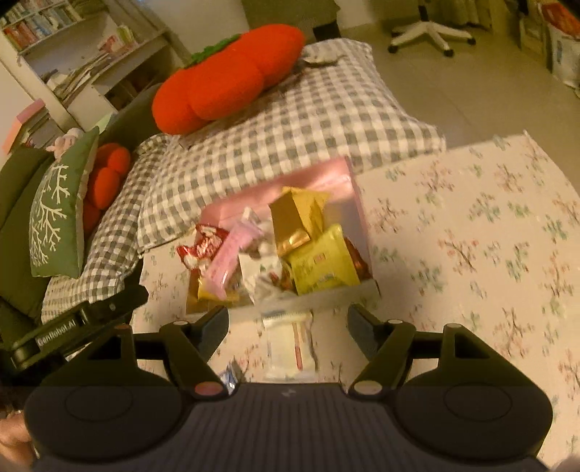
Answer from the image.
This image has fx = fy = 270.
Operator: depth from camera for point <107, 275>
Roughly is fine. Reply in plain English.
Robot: Measured from the camera, point <107, 275> is 46 centimetres away.
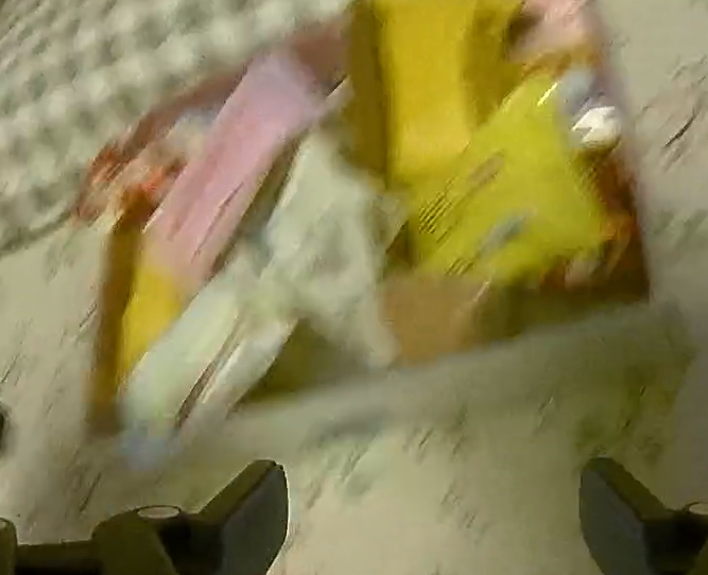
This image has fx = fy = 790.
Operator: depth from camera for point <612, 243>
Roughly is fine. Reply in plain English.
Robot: Measured from the camera, point <612, 243> is 25 centimetres away.
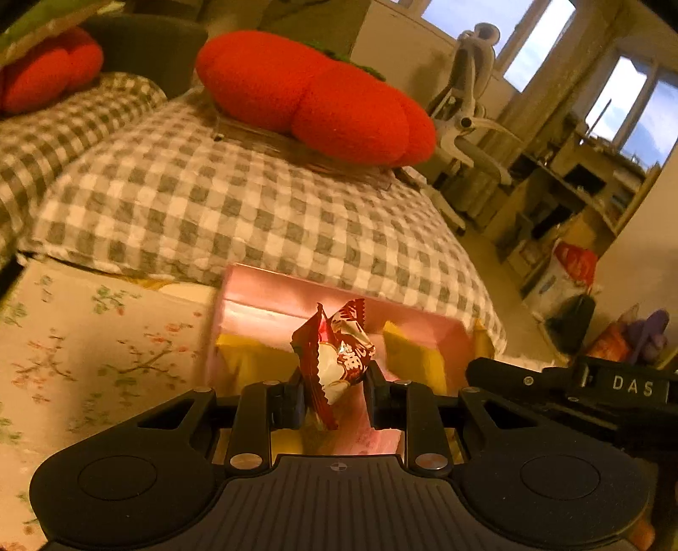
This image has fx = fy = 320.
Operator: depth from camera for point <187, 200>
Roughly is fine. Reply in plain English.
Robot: Measured from the camera, point <187, 200> is 24 centimetres away.
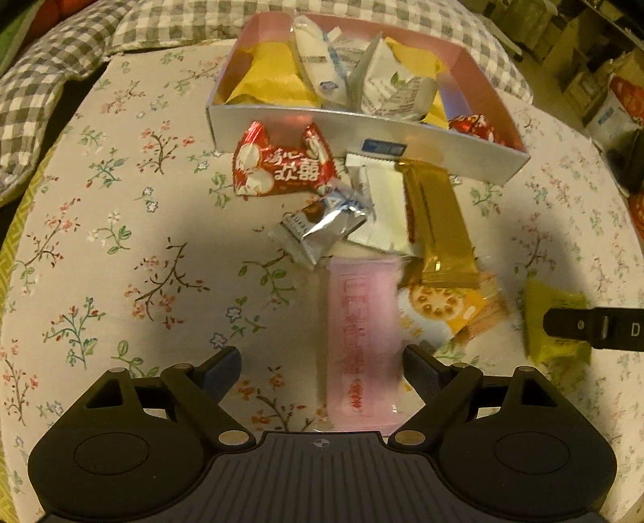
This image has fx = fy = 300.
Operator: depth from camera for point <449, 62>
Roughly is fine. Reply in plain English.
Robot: Measured from the camera, point <449, 62> is 28 centimetres away.
